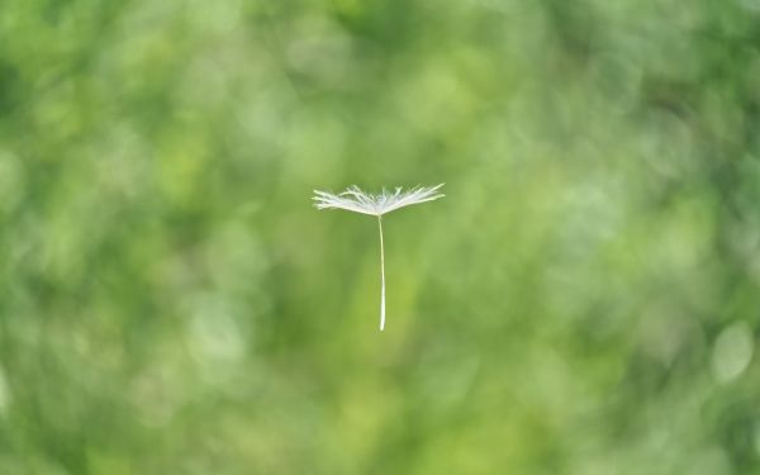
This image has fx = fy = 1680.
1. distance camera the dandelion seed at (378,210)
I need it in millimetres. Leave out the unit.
157
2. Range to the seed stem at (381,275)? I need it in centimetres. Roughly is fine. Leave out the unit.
16
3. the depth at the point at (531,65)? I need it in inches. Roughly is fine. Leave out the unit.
6
